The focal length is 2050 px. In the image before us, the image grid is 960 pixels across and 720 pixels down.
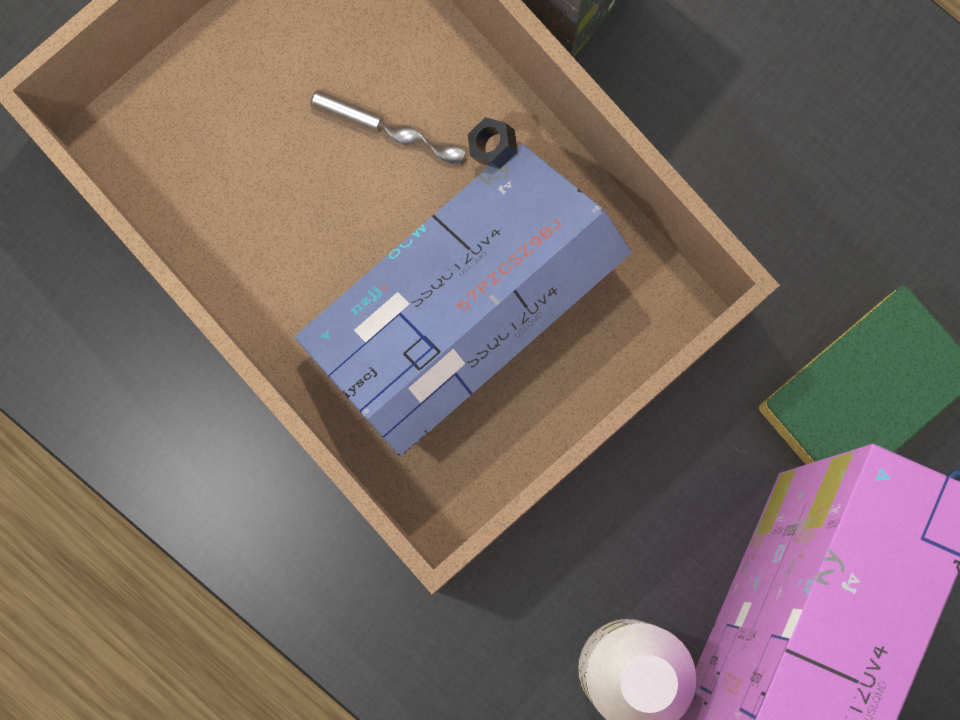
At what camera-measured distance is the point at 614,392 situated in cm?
126.3

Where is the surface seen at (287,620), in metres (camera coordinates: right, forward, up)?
(-0.117, 1.253, -0.159)

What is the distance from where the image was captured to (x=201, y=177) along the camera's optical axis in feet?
4.19

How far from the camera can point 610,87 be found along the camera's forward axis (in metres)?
1.28

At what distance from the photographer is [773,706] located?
94.4 cm

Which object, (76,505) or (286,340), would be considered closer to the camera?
(286,340)

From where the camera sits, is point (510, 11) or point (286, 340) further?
point (286, 340)

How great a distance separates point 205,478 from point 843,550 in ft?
1.50

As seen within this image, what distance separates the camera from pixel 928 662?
4.100 feet

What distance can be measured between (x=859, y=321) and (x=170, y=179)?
0.43 m

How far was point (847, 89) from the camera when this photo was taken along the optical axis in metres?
1.28

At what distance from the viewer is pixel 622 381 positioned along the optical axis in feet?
4.15

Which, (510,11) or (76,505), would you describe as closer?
(510,11)

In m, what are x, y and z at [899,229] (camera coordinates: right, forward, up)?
(0.261, 1.276, 0.081)

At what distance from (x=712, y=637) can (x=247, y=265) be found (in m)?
0.36

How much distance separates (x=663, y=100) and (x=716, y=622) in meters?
0.33

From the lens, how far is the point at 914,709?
1247mm
